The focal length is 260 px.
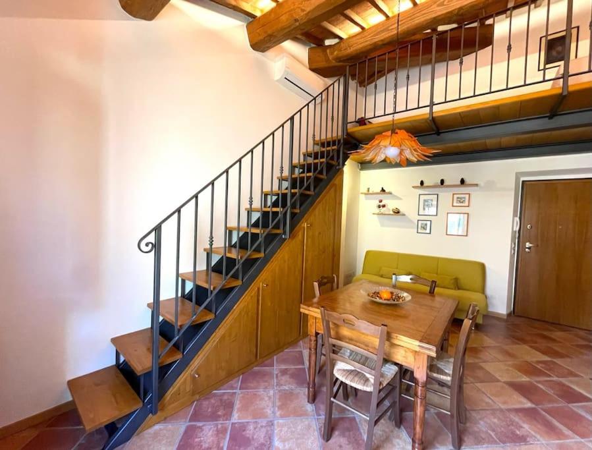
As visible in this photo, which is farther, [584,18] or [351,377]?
[584,18]

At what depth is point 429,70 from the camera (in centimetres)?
444

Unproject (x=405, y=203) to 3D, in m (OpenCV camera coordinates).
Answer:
(1.97, -0.38, 4.76)

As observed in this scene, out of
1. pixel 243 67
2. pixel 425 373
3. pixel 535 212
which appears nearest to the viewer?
pixel 425 373

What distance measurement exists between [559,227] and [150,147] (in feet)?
17.4

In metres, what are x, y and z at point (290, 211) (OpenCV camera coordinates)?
(-0.05, -0.14, 2.67)

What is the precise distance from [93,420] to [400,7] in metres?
4.78

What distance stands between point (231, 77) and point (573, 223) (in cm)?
492

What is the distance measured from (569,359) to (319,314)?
9.74 feet

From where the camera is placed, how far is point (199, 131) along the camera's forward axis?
2.70 metres

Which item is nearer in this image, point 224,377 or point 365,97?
point 224,377

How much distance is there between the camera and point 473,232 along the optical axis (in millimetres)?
4125

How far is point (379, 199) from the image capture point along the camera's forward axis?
5090mm

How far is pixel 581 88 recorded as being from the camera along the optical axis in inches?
80.0

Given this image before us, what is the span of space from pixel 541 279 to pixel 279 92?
464 centimetres

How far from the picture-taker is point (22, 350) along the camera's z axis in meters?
1.78

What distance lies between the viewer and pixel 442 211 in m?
4.39

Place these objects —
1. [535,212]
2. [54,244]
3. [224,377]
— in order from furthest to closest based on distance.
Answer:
1. [535,212]
2. [224,377]
3. [54,244]

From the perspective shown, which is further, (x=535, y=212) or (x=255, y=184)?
(x=535, y=212)

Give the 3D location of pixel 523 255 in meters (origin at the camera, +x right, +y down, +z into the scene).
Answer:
(3.47, 0.46, 4.04)

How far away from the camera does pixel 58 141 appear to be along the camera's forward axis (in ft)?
6.11

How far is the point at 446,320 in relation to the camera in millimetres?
1779

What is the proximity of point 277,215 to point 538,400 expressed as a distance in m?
2.76
